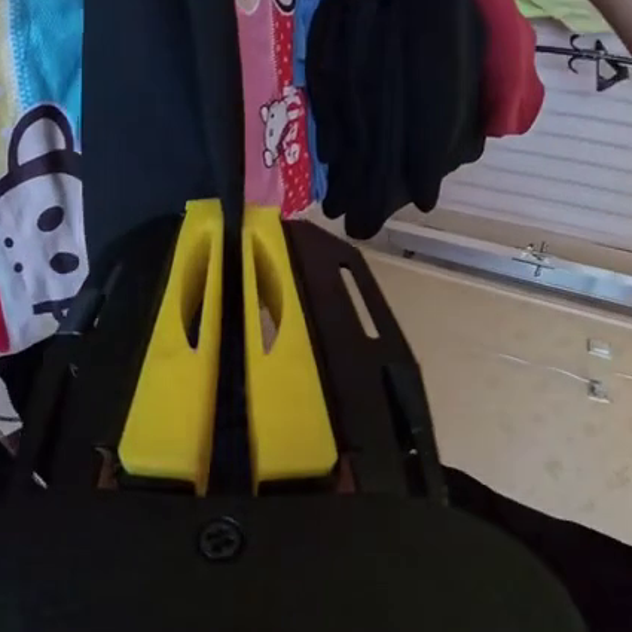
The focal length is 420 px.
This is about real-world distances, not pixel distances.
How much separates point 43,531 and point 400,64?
0.451 m

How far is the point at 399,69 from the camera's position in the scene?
37.7 cm

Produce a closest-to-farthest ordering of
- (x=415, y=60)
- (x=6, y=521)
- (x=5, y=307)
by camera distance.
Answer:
(x=6, y=521) < (x=5, y=307) < (x=415, y=60)

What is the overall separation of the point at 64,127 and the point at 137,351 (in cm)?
20.9

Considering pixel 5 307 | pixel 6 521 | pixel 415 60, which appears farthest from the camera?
pixel 415 60

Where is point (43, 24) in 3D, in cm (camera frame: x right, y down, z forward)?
(-15.5, -16.3, 16.6)

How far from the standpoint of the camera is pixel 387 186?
46.2 cm

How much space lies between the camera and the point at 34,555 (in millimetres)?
45

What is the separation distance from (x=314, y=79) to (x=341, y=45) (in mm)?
47

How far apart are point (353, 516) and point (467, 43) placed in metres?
0.468

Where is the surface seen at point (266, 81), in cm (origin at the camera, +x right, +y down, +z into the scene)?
(-4.1, -21.9, 35.0)

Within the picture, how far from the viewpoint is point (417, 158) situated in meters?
0.445

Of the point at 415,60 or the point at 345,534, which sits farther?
the point at 415,60

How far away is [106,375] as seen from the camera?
0.073m

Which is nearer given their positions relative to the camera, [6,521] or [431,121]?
[6,521]

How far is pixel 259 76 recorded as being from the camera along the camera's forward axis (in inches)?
13.35

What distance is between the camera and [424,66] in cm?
37.2

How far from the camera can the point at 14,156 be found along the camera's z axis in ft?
0.612

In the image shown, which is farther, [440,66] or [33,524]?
[440,66]

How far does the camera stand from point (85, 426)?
6.6 centimetres

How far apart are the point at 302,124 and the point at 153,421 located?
1.400 ft

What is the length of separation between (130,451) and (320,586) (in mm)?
37

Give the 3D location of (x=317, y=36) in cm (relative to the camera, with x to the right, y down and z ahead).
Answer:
(1.1, -28.4, 36.9)
